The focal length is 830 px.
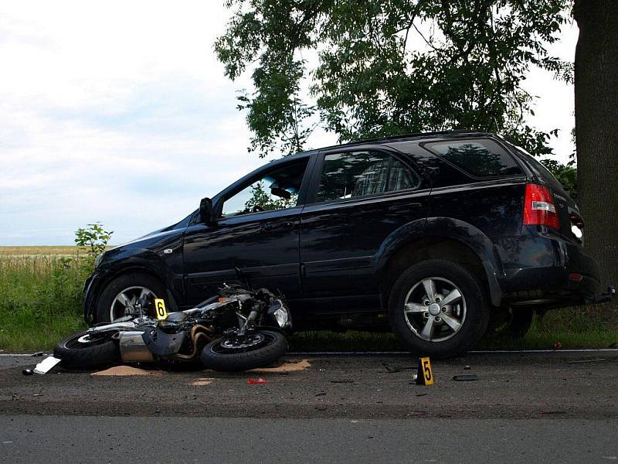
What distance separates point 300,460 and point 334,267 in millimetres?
3797

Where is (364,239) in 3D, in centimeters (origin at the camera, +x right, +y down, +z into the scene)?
(54, 7, 802)

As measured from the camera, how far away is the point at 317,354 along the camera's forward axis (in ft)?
28.8

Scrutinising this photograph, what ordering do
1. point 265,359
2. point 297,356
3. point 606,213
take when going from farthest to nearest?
point 606,213 > point 297,356 > point 265,359

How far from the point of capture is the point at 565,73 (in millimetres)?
14508

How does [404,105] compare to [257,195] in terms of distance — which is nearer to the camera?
[257,195]

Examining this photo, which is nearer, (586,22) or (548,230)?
(548,230)

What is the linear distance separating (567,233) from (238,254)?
328cm

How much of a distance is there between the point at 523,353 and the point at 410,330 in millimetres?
1356

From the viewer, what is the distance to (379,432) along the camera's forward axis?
16.4 feet

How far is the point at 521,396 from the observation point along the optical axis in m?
5.89

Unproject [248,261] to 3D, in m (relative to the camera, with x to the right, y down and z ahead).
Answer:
(-0.63, 0.31, 8.54)

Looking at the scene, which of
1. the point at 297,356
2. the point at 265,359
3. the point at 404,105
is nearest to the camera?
the point at 265,359

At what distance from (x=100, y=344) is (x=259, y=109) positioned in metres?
8.42

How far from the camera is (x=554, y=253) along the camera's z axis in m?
7.32

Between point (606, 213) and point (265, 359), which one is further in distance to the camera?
point (606, 213)

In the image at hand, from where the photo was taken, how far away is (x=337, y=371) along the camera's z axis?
7363 millimetres

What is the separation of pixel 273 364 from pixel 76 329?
514cm

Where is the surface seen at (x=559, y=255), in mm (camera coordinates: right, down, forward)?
(2226, 209, 7340)

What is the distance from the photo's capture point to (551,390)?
239 inches

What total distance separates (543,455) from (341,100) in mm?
10190

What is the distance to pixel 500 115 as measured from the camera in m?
14.1

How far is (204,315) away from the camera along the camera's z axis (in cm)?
791
